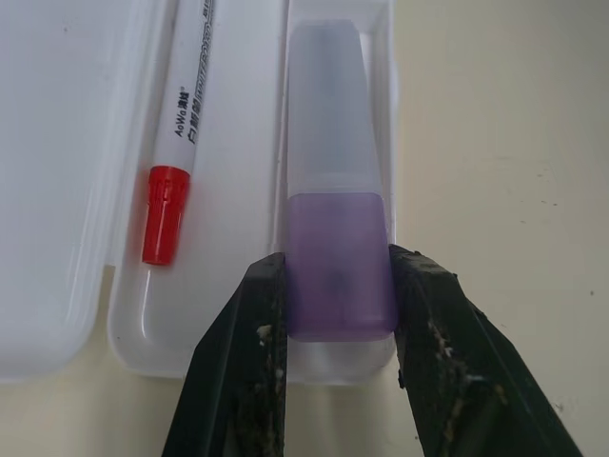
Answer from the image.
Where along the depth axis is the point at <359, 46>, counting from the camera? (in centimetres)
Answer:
12.9 cm
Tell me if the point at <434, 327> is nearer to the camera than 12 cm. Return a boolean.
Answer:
True
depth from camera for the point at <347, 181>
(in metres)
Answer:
0.099 m
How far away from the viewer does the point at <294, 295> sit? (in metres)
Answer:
0.087 m
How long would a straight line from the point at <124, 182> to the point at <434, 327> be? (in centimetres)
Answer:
11.2 cm
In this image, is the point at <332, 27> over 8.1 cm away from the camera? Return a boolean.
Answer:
True
